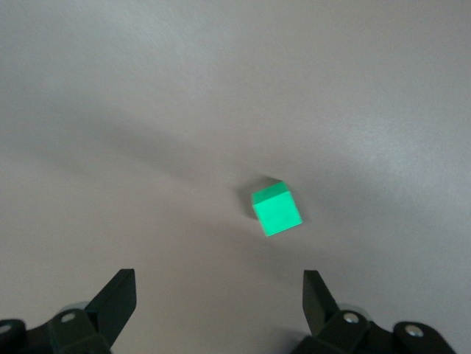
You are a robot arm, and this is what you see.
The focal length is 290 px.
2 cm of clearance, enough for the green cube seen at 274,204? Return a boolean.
false
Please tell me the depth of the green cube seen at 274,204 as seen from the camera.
0.248 m
